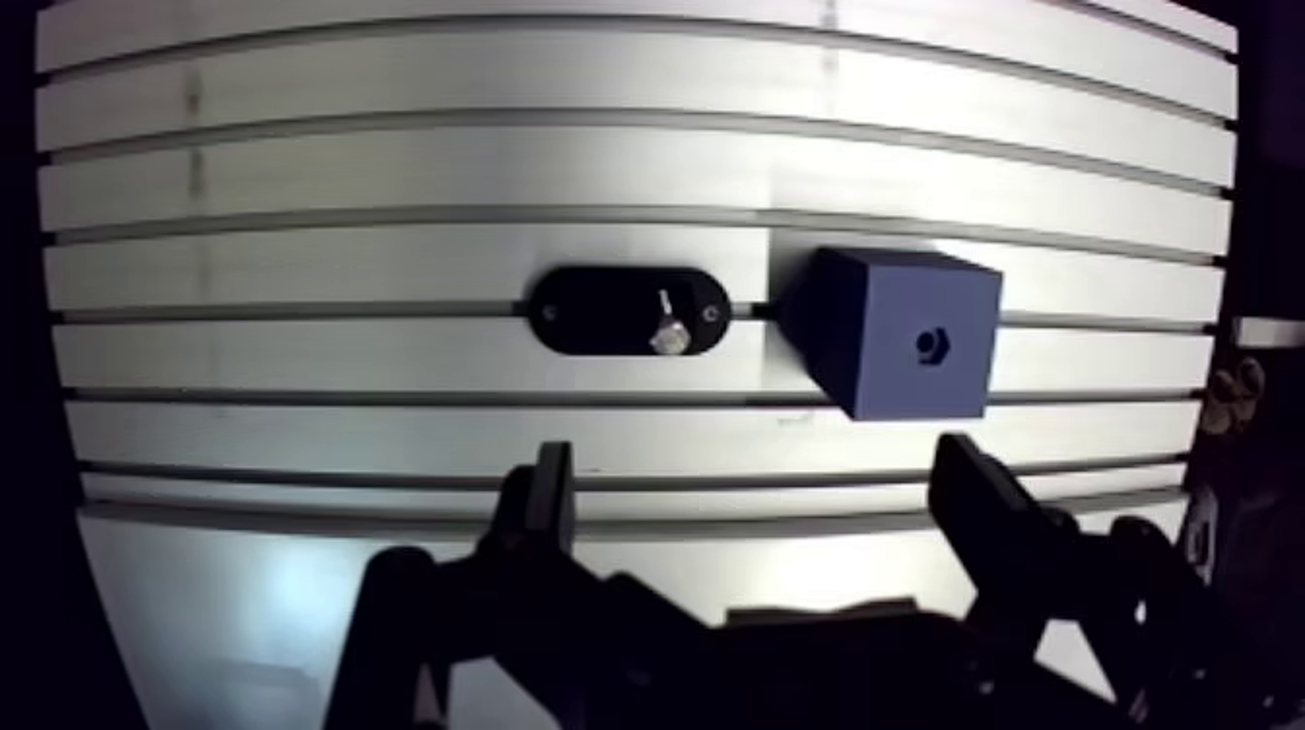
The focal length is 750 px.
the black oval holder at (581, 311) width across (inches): 1.7
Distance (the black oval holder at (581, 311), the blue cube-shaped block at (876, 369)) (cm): 14.7
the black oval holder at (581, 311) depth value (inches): 14.7
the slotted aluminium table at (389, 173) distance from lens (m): 0.362
